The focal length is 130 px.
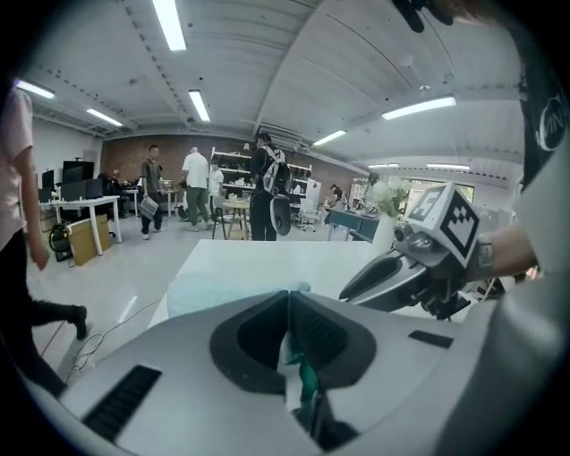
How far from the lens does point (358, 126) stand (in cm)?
239.7

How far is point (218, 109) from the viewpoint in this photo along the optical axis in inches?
98.82

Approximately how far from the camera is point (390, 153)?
3438 millimetres

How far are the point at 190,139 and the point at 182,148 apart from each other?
1.162 ft

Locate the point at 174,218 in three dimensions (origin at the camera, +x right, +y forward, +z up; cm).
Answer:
(-306.0, 317.1, 26.9)

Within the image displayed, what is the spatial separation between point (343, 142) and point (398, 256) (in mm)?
4808

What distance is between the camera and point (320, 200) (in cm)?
483.2

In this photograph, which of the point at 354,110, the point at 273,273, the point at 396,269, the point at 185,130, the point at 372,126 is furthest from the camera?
the point at 185,130

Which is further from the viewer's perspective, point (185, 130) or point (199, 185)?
point (185, 130)

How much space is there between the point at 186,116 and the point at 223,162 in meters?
1.641

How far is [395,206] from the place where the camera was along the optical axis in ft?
1.290

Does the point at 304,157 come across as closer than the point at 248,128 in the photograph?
No

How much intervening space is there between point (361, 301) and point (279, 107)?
363.5cm

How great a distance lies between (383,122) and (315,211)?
3.040 metres

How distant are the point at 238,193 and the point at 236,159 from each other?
944 millimetres

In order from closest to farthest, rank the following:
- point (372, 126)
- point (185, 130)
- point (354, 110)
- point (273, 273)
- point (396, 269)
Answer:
point (396, 269) < point (273, 273) < point (354, 110) < point (372, 126) < point (185, 130)

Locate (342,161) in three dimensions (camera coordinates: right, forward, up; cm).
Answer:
(221.8, 470.5, 257.9)

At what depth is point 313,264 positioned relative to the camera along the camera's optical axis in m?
0.387

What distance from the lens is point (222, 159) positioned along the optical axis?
335.3cm

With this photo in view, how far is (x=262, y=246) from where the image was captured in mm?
466

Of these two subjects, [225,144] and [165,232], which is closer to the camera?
[165,232]

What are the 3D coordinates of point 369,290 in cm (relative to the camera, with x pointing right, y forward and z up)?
(9.9, 13.6, -7.4)

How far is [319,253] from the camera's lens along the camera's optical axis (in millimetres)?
474
